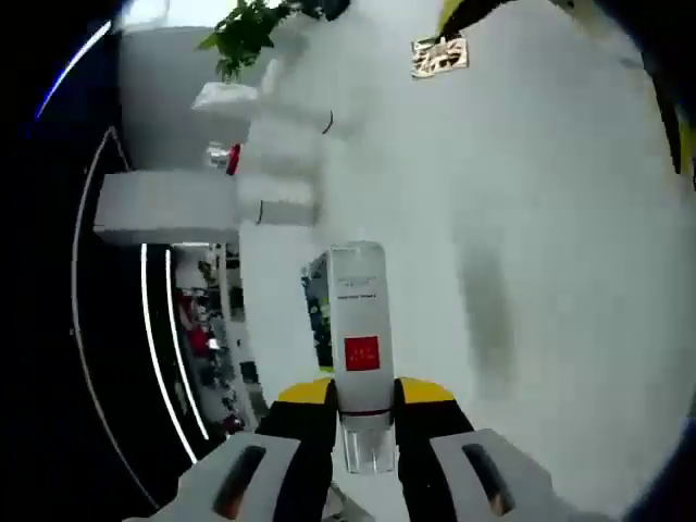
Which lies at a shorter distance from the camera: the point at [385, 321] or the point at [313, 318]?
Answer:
point at [385, 321]
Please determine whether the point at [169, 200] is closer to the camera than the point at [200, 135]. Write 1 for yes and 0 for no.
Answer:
1
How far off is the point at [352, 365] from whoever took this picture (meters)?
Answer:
0.096
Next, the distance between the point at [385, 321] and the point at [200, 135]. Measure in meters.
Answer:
3.479
